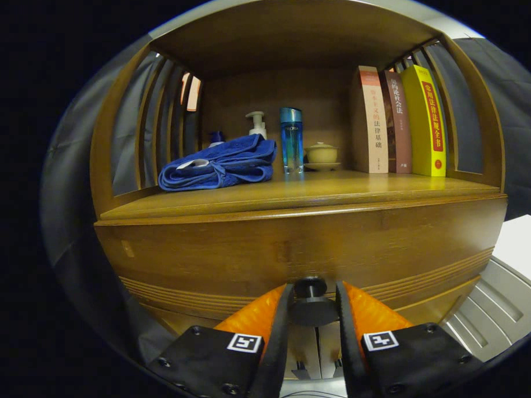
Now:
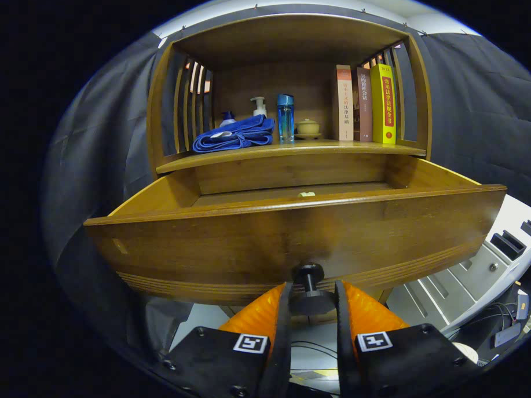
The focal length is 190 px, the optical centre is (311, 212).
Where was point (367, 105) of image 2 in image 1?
[404, 121]
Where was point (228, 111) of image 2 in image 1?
[217, 131]
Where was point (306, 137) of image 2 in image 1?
[319, 168]
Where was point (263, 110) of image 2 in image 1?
[261, 130]
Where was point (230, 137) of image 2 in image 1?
[204, 169]
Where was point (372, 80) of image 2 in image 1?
[406, 88]
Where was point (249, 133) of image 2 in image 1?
[234, 163]
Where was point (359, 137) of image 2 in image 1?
[395, 167]
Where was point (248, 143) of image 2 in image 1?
[231, 180]
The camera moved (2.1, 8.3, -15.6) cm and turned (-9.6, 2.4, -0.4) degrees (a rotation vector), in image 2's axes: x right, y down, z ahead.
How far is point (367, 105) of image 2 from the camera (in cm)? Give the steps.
In image 1: (404, 121)
Lens distortion: too large to triangulate
Depth by eye: about 43.4 cm
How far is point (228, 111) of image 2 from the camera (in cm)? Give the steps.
In image 1: (217, 131)
Lens distortion: too large to triangulate
Depth by eye: about 50.9 cm
